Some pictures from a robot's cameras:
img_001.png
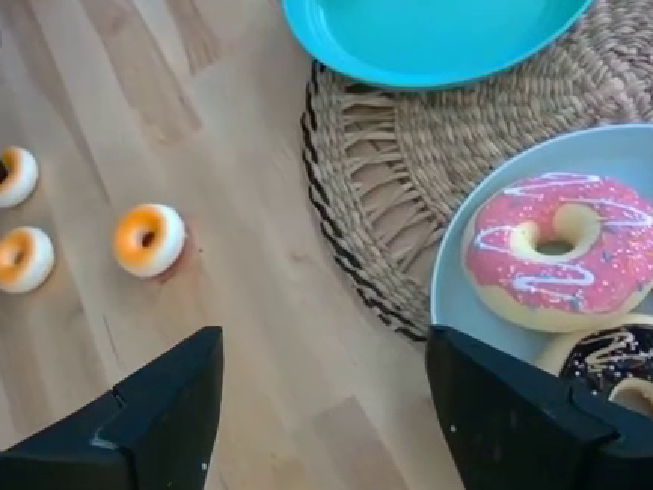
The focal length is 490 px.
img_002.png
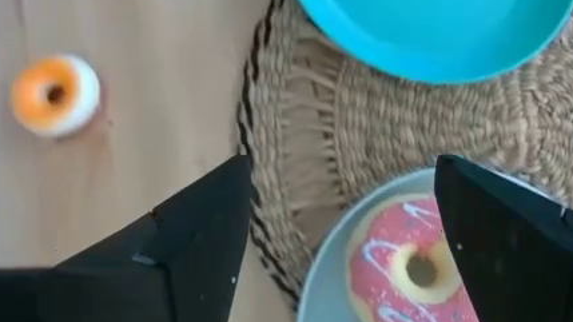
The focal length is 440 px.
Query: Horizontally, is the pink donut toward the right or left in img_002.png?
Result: right
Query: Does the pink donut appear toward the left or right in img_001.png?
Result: right
